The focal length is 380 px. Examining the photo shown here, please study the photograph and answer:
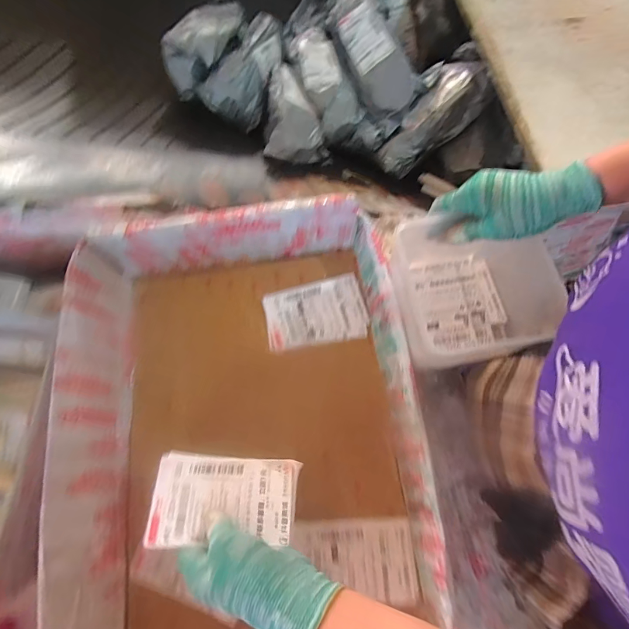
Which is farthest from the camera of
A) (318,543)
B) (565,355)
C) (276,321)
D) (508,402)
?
(276,321)

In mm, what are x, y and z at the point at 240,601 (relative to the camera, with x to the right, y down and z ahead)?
(-55, 214, 280)

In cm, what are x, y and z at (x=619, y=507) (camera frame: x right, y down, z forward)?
(16.0, 10.1, 19.8)

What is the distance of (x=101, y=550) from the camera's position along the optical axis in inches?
15.54

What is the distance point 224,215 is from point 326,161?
0.418m

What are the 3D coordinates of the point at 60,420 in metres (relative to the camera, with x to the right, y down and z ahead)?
(-0.261, 0.109, 0.387)

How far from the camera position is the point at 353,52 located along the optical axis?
2.613 ft

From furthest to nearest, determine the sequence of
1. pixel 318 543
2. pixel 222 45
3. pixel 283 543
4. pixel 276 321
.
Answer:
1. pixel 222 45
2. pixel 276 321
3. pixel 318 543
4. pixel 283 543

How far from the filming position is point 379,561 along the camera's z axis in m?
0.420

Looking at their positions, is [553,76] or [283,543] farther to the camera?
[553,76]

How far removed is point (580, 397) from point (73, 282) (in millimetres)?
490

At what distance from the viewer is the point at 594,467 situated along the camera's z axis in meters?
0.213

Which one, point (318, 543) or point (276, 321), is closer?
point (318, 543)

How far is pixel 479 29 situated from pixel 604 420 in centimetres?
79.3

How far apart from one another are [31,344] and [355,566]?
472 mm

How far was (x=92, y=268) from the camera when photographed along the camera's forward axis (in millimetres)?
448

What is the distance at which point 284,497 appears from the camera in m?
0.367

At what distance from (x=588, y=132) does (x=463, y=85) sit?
266 mm

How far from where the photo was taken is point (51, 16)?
84.7cm

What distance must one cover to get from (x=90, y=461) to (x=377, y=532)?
12.97 inches

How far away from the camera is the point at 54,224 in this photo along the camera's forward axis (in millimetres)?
495

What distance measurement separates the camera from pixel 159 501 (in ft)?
1.166
